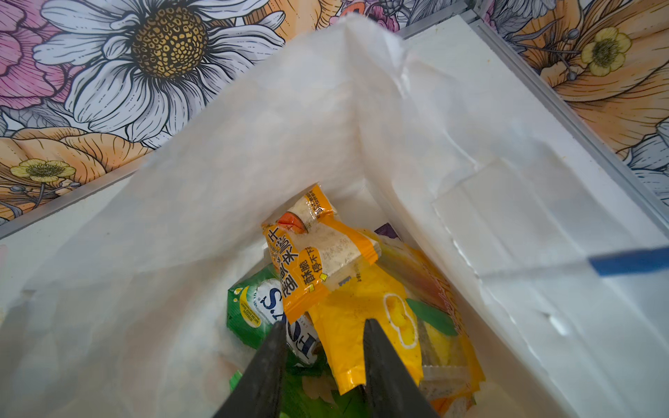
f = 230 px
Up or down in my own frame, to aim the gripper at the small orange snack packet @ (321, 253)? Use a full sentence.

For pointing at the small orange snack packet @ (321, 253), the required vertical shift in the gripper frame is down.

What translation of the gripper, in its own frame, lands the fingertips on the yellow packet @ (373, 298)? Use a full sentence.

The hand-frame displacement from the fingertips to the yellow packet @ (373, 298) is 3.7 centimetres to the right, 5.4 centimetres down and 6.7 centimetres forward.

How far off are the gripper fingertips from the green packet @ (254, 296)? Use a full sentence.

The green packet @ (254, 296) is located 15.7 centimetres from the end effector's fingertips.

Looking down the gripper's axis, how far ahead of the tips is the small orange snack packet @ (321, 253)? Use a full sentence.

The remaining forward travel before the fingers are even with the small orange snack packet @ (321, 253) is 7.7 centimetres.

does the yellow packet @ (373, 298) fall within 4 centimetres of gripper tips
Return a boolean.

False

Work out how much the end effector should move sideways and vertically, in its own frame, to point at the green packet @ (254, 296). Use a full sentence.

To line the gripper up with the green packet @ (254, 296) in its own frame, it should move 6.8 centimetres to the left and 9.4 centimetres down.

